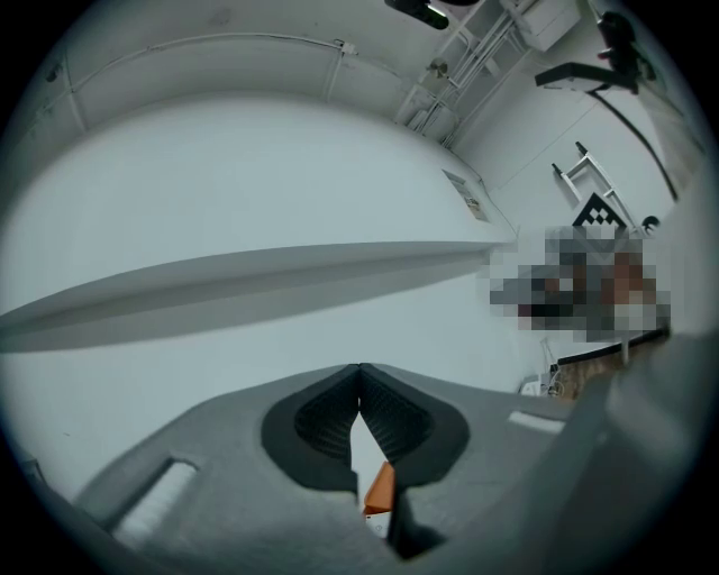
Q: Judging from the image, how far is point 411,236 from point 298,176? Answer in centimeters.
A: 46.3
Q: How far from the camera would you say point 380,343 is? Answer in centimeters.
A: 58.5
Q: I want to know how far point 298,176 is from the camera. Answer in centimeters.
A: 50.7
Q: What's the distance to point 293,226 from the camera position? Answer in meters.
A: 0.430
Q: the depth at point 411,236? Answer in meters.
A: 0.616
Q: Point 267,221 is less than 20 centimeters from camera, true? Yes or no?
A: No.
